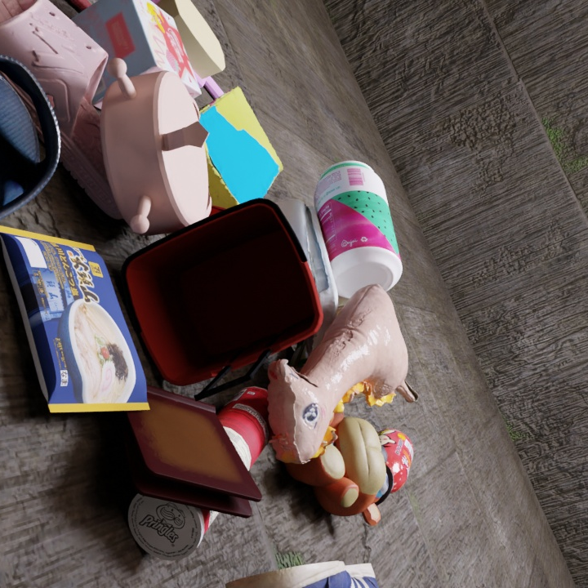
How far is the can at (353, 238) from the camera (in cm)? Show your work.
Edges: (342, 161), (370, 284)
Actual size across the line of sight ≈ 15.2 cm
Apparent size = √((370 − 342)² + (284 − 161)²) = 126 px
Focal length ≈ 750 px
Depth = focal length × actual size / apparent size = 750 × 15.2 / 126 = 90.5 cm
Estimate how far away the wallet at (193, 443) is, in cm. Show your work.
Edges: (120, 435), (268, 435)
Actual size across the line of sight ≈ 10.1 cm
Apparent size = 268 − 120 = 148 px
Depth = focal length × actual size / apparent size = 750 × 10.1 / 148 = 51.2 cm
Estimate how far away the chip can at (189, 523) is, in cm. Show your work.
Edges: (256, 386), (144, 552)
Actual size across the line of sight ≈ 15.5 cm
Apparent size = √((256 − 144)² + (552 − 386)²) = 200 px
Depth = focal length × actual size / apparent size = 750 × 15.5 / 200 = 58.1 cm
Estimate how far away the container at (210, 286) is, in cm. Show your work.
Edges: (138, 336), (307, 260)
Actual size across the line of sight ≈ 14.7 cm
Apparent size = √((307 − 138)² + (336 − 260)²) = 185 px
Depth = focal length × actual size / apparent size = 750 × 14.7 / 185 = 59.6 cm
